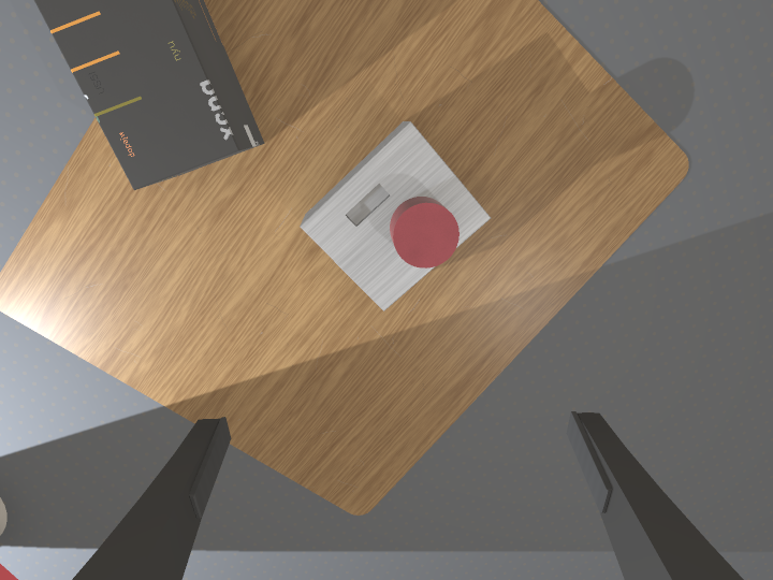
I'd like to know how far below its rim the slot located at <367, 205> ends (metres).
0.006 meters

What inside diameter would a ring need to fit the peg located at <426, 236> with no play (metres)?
0.042 meters

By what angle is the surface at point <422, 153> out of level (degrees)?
0 degrees

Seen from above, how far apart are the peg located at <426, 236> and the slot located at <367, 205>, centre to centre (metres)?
0.039 meters

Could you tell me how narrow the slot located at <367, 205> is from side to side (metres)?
0.011 meters

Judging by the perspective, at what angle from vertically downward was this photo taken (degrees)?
19 degrees

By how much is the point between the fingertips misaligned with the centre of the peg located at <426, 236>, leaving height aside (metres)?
0.037 meters

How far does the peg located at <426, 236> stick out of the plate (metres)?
0.027 meters

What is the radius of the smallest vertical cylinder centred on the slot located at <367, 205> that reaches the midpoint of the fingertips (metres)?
0.014 meters

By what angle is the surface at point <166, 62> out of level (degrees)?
0 degrees

